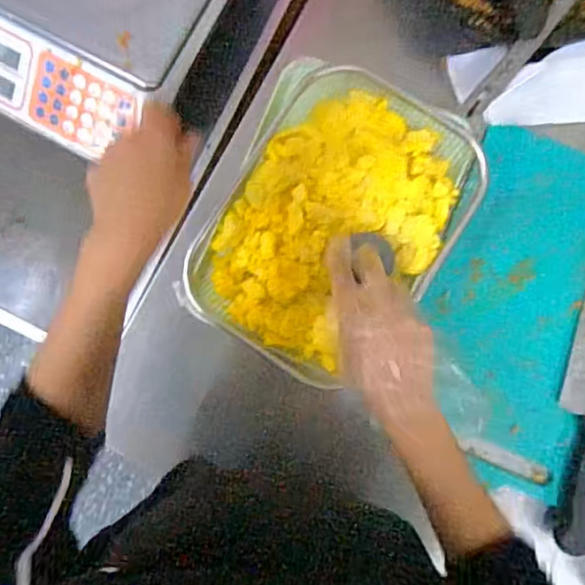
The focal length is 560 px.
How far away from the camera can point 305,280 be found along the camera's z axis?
571 millimetres

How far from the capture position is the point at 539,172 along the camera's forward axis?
58.7 centimetres

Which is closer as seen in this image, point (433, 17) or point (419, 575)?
point (419, 575)

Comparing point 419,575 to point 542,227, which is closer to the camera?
point 419,575

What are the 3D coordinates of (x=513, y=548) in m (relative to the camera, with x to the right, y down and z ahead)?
(0.160, 0.184, 0.425)

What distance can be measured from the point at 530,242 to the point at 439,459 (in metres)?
0.269

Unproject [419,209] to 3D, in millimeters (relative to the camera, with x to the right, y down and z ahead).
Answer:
(130, -87, 570)

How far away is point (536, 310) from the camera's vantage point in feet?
1.929

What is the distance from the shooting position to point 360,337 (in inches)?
18.46

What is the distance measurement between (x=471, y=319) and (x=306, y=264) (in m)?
0.183

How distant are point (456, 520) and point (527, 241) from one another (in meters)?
0.301

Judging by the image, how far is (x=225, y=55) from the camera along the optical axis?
58.7 centimetres

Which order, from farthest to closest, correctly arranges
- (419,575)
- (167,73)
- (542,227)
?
(542,227) > (167,73) > (419,575)

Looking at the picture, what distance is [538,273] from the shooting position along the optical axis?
0.588 m

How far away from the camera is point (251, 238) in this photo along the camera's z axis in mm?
570

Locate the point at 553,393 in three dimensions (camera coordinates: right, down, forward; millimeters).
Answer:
(263, 99, 580)

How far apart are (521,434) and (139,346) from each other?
408mm

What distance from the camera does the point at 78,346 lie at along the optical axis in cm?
37.0

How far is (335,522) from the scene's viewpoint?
444 millimetres

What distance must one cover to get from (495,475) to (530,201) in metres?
0.285

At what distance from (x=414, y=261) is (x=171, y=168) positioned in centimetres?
26.8

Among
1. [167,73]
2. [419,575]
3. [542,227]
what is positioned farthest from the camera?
[542,227]

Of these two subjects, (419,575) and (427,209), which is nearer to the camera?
(419,575)
